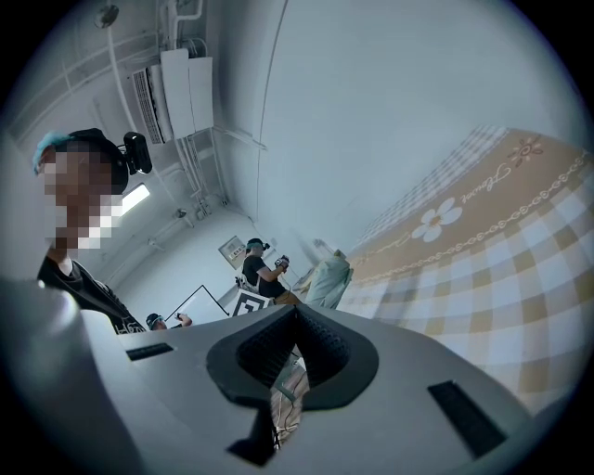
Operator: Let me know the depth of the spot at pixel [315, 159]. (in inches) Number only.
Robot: 40.6
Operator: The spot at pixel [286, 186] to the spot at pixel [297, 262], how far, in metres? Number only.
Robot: 1.508
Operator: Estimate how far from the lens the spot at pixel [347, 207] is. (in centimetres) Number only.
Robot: 113.1
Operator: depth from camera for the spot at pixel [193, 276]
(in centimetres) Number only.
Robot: 210.6
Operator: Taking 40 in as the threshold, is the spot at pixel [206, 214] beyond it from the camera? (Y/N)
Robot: Y
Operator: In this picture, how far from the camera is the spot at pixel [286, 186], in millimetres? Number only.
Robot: 1450
